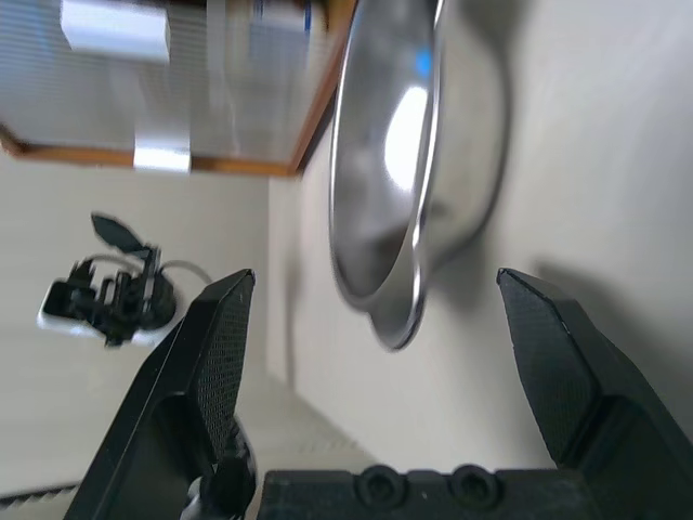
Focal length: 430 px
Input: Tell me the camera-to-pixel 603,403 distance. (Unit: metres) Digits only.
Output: 0.067
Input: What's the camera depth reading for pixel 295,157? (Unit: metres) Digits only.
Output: 0.482
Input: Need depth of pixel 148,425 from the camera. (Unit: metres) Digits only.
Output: 0.063
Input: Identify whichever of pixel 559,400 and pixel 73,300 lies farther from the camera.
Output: pixel 73,300
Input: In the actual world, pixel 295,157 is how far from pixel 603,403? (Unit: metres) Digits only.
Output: 0.448
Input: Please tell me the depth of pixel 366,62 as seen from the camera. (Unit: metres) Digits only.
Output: 0.218
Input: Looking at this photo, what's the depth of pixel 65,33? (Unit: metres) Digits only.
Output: 0.268
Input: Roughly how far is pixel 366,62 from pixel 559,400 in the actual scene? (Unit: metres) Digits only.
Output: 0.191
